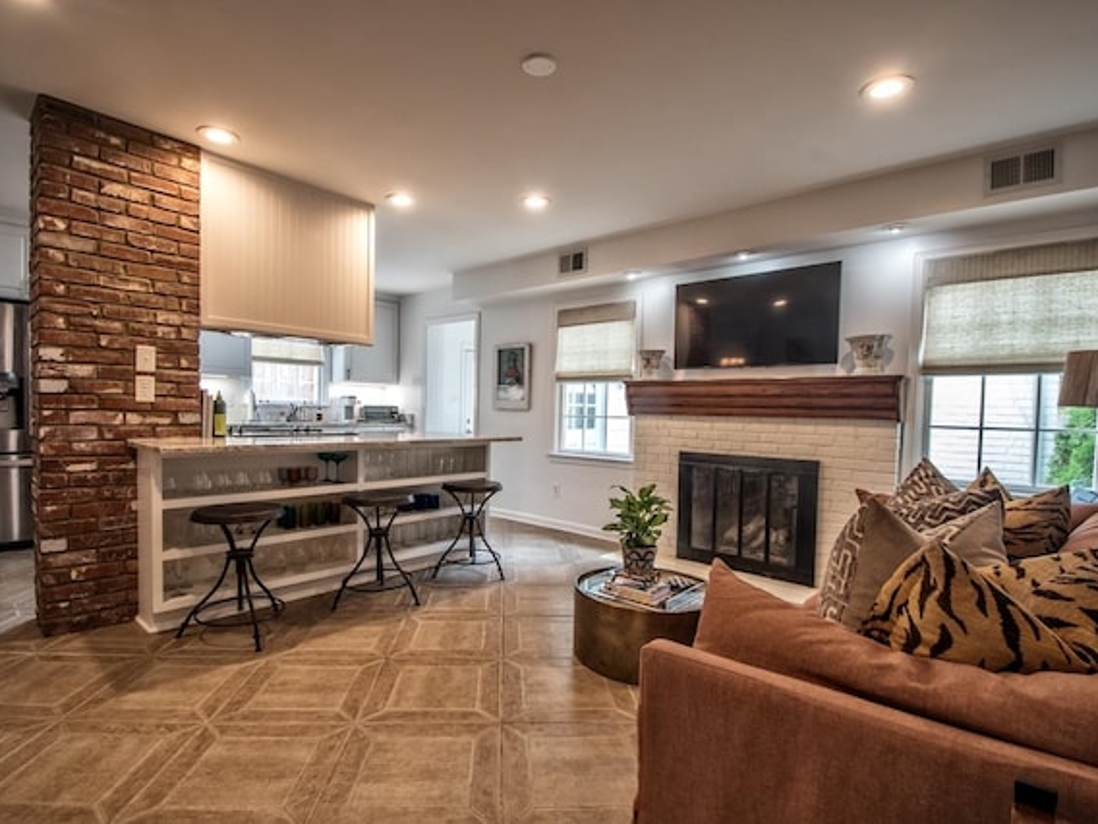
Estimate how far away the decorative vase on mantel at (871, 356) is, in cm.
365.2
